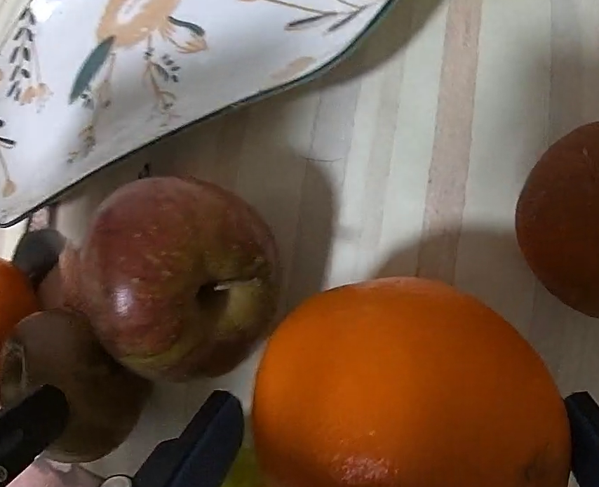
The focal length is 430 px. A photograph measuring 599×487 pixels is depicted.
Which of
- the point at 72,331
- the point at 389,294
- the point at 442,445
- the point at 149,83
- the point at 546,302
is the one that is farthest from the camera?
the point at 149,83

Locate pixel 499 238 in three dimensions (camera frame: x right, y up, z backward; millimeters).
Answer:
(65, 2, -132)

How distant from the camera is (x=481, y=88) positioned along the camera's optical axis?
0.455 ft

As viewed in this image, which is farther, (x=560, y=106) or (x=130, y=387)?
(x=130, y=387)

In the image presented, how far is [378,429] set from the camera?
0.243 feet

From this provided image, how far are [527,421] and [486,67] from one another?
0.123 meters

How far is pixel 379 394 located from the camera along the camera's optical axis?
77 millimetres

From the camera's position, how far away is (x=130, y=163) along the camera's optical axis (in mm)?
189

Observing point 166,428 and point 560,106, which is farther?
point 166,428

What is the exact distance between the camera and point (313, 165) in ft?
0.516

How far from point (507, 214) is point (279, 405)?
0.095 metres

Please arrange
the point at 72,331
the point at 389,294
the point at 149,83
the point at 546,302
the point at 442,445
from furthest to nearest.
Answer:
1. the point at 149,83
2. the point at 72,331
3. the point at 546,302
4. the point at 389,294
5. the point at 442,445

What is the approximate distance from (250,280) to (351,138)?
66 millimetres

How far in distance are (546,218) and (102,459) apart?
0.218 meters

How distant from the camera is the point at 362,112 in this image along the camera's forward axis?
0.153 m

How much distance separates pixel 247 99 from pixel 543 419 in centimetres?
12.8

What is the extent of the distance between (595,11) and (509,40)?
0.042m

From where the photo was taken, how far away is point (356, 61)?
15.6 centimetres

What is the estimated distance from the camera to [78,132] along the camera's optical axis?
0.651ft

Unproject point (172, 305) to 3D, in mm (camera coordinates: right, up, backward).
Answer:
(-34, -15, -110)

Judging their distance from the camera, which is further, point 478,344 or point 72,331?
point 72,331

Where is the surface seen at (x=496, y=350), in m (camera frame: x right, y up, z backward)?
(0.039, -0.022, -0.079)

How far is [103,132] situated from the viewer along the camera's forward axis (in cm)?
18.9
